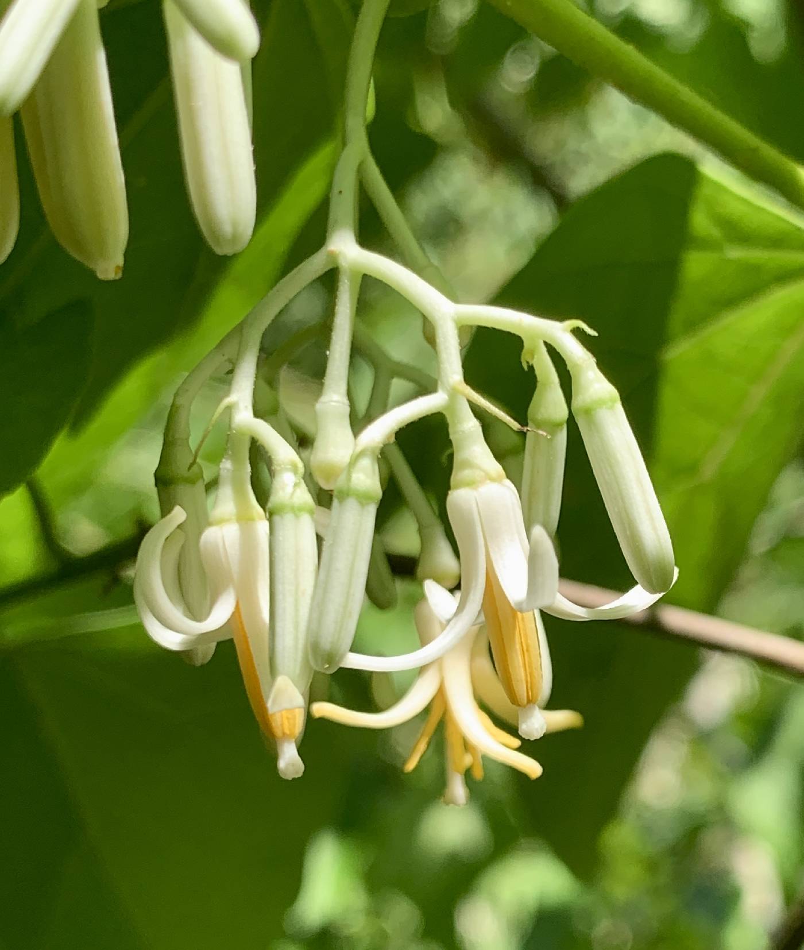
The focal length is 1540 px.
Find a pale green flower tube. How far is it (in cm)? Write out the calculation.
Position in the image: (622, 479)
Edges: (583, 365), (663, 591)
Size in the image = sqrt((663 - 583)**2 + (591 - 365)**2) = 240 px
Physical size ~ 1.5 cm
Distance = focal length * physical size / size in the image = 1540 * 1.5 / 240 = 9.6 cm
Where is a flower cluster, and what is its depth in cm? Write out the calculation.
Position in the image: (328, 582)
Edges: (138, 566), (666, 540)
Size in the image = sqrt((666 - 138)**2 + (566 - 540)**2) = 529 px
Physical size ~ 3.5 cm
Distance = focal length * physical size / size in the image = 1540 * 3.5 / 529 = 10.2 cm
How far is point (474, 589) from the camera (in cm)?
10.2
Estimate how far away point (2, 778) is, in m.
0.14
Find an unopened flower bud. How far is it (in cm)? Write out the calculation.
Position in the image: (196, 520)
Edges: (171, 415), (201, 664)
Size in the image = sqrt((201 - 171)**2 + (664 - 415)**2) = 251 px
Physical size ~ 1.8 cm
Distance = focal length * physical size / size in the image = 1540 * 1.8 / 251 = 11.0 cm
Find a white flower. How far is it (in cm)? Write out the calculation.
Position in the image: (453, 705)
Edges: (415, 610), (531, 777)
Size in the image = sqrt((531 - 415)**2 + (777 - 610)**2) = 203 px
Physical size ~ 1.6 cm
Distance = focal length * physical size / size in the image = 1540 * 1.6 / 203 = 12.1 cm
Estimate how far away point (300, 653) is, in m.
0.10
